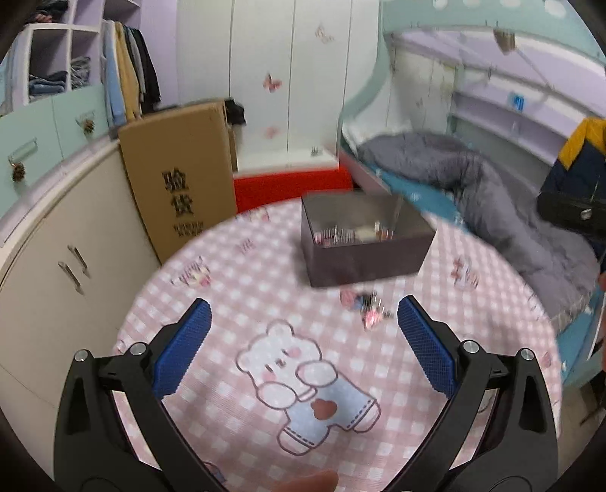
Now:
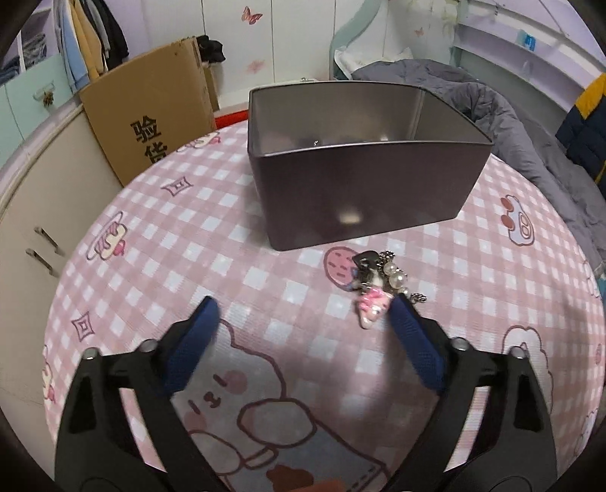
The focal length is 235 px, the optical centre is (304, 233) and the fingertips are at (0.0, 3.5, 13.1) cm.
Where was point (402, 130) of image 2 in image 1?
[388, 219]
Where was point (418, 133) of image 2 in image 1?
[398, 223]
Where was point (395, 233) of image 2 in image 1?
[379, 280]
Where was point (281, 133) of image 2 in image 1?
[315, 222]
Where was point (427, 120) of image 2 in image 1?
[402, 217]
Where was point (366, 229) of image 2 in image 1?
[362, 279]
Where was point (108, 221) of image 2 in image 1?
[188, 261]
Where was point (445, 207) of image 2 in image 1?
[408, 268]
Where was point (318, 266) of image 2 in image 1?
[337, 298]
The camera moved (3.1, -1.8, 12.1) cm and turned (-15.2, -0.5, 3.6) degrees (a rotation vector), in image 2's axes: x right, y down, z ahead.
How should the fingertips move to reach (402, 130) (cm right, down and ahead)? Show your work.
Match in image 1: (388, 219)
Lens distortion: too large to triangulate
Estimated depth ~ 18.6 cm
Right of the camera ~ 8.9 cm
Down from the camera ~ -9.5 cm
Offset = (right, down, depth) - fingertips = (8.9, -9.5, 18.6) - (0.0, 3.5, 13.1) = (8.9, -13.0, 5.5) cm
Between the fingers? no
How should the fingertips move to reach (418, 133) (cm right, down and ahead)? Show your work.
Match in image 1: (398, 223)
Lens distortion: too large to triangulate
Estimated depth ~ 17.9 cm
Right of the camera ~ 10.2 cm
Down from the camera ~ -9.0 cm
Offset = (right, down, depth) - fingertips = (10.2, -9.0, 17.9) - (0.0, 3.5, 13.1) = (10.2, -12.5, 4.8) cm
Between the fingers? no
